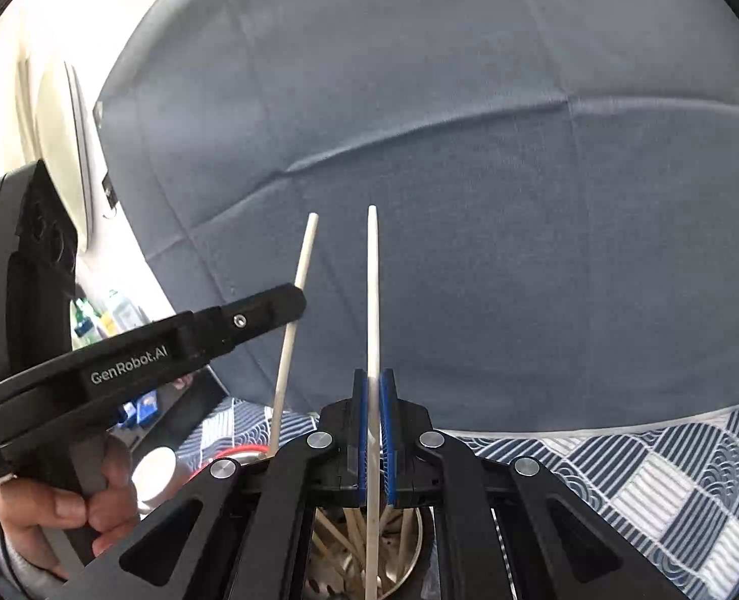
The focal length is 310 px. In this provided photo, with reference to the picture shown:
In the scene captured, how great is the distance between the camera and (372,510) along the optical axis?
0.104 meters

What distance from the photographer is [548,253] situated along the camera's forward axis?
18.5 cm

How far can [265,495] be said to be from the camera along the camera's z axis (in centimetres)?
5.6

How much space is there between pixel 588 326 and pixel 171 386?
67.0 centimetres

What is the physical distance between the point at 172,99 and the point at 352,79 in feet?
0.715

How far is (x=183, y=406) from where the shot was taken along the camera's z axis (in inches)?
19.03

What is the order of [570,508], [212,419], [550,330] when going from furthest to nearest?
[212,419] → [550,330] → [570,508]

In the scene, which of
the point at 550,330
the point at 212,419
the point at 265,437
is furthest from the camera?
the point at 212,419

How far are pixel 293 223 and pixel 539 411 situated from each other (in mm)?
297

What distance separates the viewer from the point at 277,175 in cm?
23.5

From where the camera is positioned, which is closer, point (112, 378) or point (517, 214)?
point (112, 378)

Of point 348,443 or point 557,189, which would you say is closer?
point 348,443

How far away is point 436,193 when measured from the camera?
0.196 meters

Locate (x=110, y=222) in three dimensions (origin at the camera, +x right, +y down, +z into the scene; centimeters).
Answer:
(-50.3, -15.3, 43.3)

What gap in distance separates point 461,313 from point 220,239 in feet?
0.849

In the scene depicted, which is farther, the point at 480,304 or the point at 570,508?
the point at 480,304

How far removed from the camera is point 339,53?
162 mm

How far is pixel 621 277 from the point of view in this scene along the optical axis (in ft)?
0.548

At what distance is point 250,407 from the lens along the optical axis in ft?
1.645

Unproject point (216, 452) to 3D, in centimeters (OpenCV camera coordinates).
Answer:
(-25.3, 25.2, 42.5)

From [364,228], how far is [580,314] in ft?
0.590

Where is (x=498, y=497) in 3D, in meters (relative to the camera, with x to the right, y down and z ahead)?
(0.033, 0.051, 0.063)

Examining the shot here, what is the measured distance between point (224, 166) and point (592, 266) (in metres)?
0.319
